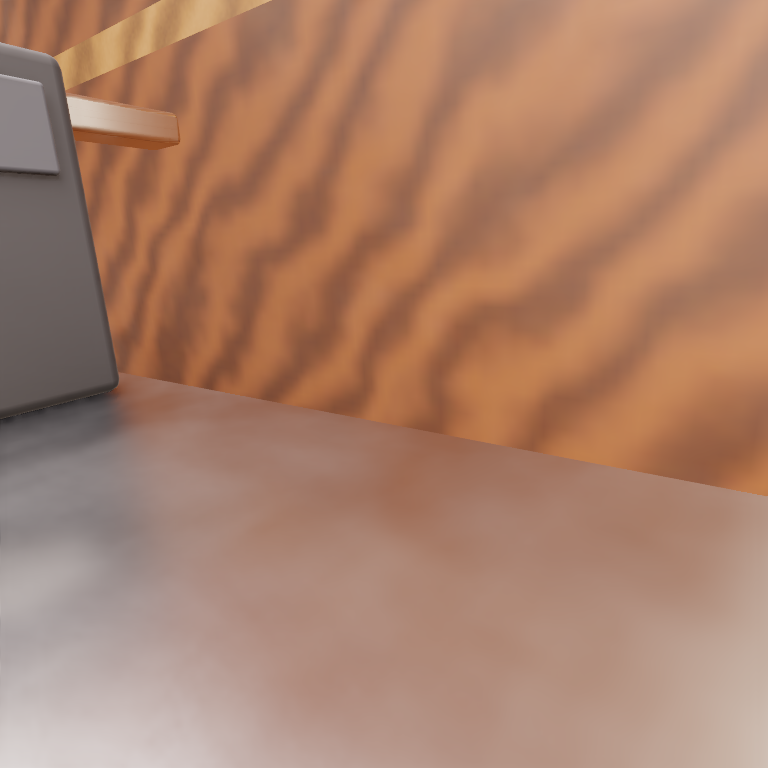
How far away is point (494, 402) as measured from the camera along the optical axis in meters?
0.205

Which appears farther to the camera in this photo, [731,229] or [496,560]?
[731,229]

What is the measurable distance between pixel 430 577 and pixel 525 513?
1.7 centimetres

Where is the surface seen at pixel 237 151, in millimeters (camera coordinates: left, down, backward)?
(72, -114, -252)

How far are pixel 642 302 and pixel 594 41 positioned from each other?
0.265 feet

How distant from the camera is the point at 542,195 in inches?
6.91

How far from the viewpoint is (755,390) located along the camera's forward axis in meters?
0.154

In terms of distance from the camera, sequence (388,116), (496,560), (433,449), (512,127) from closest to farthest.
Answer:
(496,560), (433,449), (512,127), (388,116)

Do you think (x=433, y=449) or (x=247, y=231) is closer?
(x=433, y=449)

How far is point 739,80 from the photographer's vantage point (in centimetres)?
13.9

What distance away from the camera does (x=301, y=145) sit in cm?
22.9

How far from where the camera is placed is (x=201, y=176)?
0.271 metres

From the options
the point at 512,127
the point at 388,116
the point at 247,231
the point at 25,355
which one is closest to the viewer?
the point at 25,355

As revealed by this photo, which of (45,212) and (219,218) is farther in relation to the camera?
(219,218)

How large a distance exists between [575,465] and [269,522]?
0.044 m

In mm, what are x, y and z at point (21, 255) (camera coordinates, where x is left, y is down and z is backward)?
(76, -27, -108)

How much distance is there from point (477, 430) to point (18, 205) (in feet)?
0.544

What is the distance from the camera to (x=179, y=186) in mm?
283

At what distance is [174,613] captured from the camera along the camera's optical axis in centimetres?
4.8

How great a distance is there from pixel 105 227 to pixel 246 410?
29.4cm

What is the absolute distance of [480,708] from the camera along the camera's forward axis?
0.037 metres

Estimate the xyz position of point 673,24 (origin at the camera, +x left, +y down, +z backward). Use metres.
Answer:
(-0.081, -0.101, -0.144)

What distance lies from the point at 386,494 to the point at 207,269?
0.825 ft
